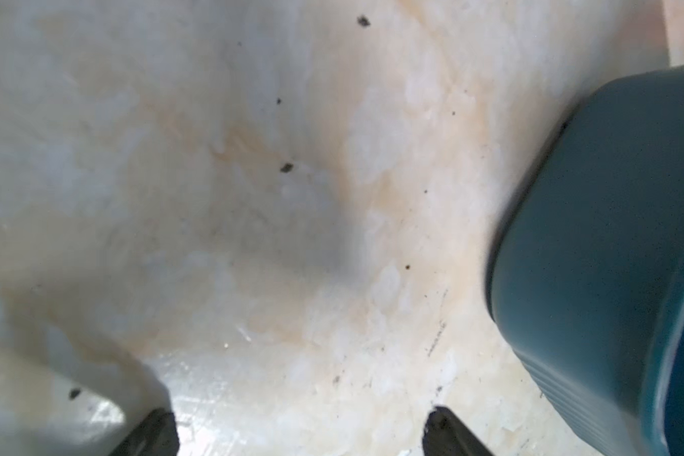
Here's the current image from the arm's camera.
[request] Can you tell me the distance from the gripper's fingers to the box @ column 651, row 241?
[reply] 126 mm
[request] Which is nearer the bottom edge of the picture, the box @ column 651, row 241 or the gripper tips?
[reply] the gripper tips
